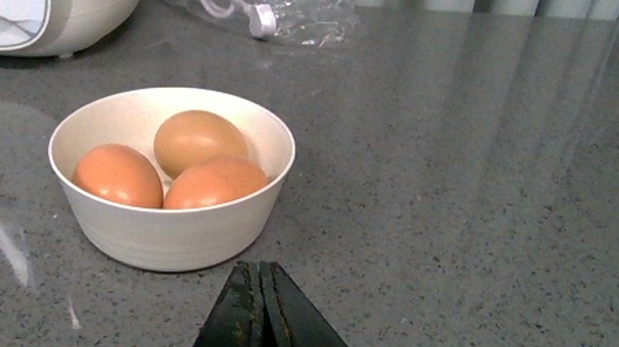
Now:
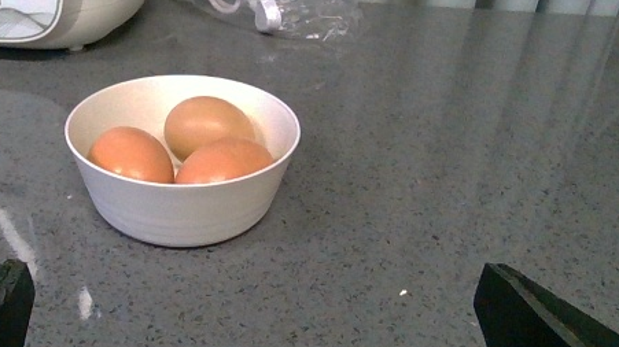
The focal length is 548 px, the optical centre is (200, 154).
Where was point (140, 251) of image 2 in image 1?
[128, 276]
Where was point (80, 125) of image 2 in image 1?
[64, 143]
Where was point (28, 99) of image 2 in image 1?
[14, 110]
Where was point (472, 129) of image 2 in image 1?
[473, 141]
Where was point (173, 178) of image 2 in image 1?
[162, 201]
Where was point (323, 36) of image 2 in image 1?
[319, 42]
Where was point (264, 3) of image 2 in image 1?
[258, 8]
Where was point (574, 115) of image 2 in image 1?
[576, 126]
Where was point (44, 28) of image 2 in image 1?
[31, 35]
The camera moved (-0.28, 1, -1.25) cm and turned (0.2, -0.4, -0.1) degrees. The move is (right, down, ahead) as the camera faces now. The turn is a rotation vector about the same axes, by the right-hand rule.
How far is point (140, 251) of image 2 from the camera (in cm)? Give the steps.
In image 1: (128, 276)
Lens distortion: small
Without the rotation = (128, 276) rotated by (-0.2, 0.4, 0.1) degrees = (132, 278)
Disparity in y = 278 - 251 = 27 px
Pixels from centre = 278 - 154 = 124 px
Depth = (focal length × move down - pixels from centre × move ahead) / disparity = (548 × 1 - 124 × (-1.25)) / 27 = (548 - (-155)) / 27 = 703 / 27 = 26.0 cm
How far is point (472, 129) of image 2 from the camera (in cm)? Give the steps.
In image 1: (473, 141)
Lens distortion: small
Without the rotation = (473, 141) rotated by (-0.2, 0.4, 0.1) degrees = (478, 143)
Disparity in y = 143 - 129 = 14 px
Pixels from centre = 143 - 154 = -11 px
Depth = (focal length × move down - pixels from centre × move ahead) / disparity = (548 × 1 - (-11) × (-1.25)) / 14 = (548 - 13.75) / 14 = 534.25 / 14 = 38.2 cm
